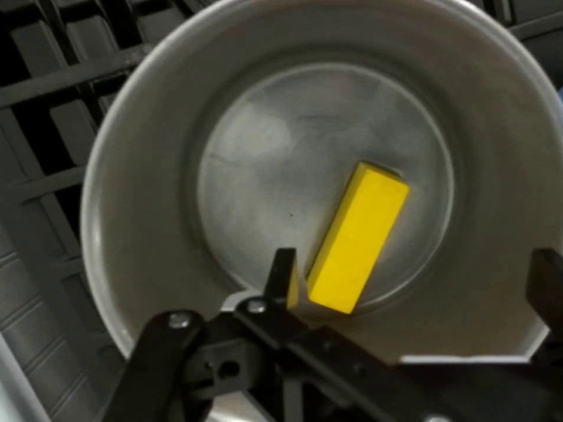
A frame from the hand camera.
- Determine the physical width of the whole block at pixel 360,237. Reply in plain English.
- Something like 3.2 centimetres.
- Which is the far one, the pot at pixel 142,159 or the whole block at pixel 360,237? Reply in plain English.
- The whole block lies farther out.
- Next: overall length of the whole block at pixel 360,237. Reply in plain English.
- It measures roughly 8.4 centimetres.
